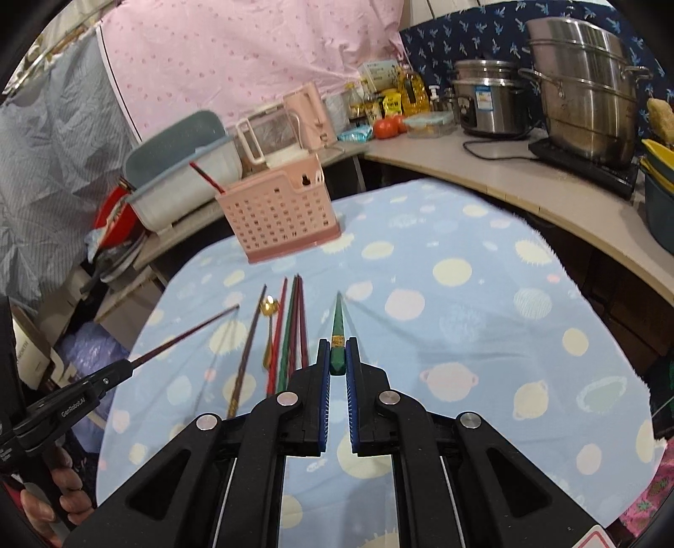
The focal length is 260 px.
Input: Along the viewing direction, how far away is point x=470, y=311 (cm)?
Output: 25.7 cm.
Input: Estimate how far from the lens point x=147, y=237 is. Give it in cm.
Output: 78.9 cm.
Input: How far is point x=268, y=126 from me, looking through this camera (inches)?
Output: 34.6 in.
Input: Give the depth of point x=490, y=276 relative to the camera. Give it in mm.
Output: 284 mm.
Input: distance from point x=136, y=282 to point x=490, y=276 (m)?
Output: 0.972 m.
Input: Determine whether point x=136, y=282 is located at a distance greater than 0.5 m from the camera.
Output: Yes.
